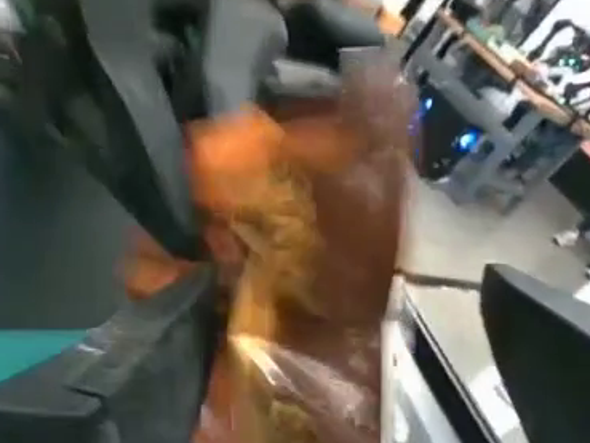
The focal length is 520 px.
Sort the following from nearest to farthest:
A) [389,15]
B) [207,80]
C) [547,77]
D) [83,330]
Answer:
[207,80] → [83,330] → [547,77] → [389,15]

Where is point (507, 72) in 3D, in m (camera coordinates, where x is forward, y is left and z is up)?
(3.182, -1.340, 0.936)

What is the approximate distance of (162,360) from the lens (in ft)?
0.246

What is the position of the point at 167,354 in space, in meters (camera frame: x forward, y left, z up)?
(0.077, 0.018, -0.019)

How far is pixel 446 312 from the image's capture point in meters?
2.228

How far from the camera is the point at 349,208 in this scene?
87 mm

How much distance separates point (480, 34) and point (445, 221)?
1.410 metres

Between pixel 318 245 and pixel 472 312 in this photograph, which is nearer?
pixel 318 245

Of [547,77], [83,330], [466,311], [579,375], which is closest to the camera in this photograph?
[579,375]

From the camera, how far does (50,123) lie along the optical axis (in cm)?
15.8

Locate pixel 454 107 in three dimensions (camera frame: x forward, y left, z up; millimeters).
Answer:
(3236, -1016, 721)

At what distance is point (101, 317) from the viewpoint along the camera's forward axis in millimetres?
399

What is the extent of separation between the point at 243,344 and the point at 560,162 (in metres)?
3.857

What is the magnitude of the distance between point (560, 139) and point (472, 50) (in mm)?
867

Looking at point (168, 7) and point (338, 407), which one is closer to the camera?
point (338, 407)

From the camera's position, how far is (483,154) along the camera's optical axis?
3.332m

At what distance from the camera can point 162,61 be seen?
0.552 ft

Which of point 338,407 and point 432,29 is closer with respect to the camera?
point 338,407

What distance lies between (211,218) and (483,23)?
4025mm

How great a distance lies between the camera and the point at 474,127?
3185mm

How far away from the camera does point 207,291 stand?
0.312 ft

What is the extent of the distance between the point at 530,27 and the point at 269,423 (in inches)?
188.39

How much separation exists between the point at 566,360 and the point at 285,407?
0.153 ft
